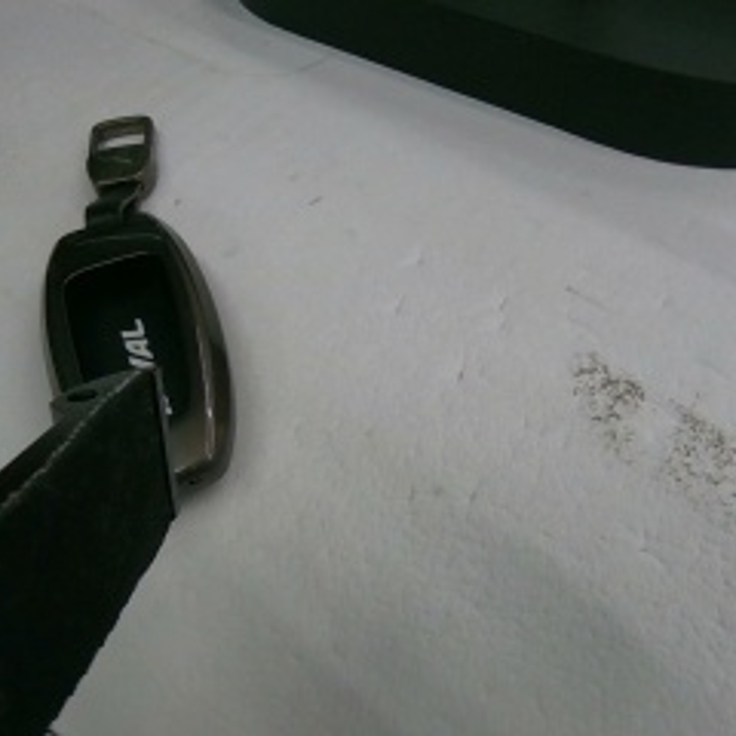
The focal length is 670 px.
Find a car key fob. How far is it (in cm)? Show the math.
Pixel: (130, 317)
Edge pixels: (48, 320), (205, 294)
Apparent span = sqrt((205 - 48)^2 + (320 - 294)^2) = 159 px
Physical span ≈ 3.8 cm
Depth = focal length * physical span / apparent span = 670 * 3.8 / 159 = 16.0 cm
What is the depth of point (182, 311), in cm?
16.5
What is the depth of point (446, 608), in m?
0.13
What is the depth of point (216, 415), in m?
0.15
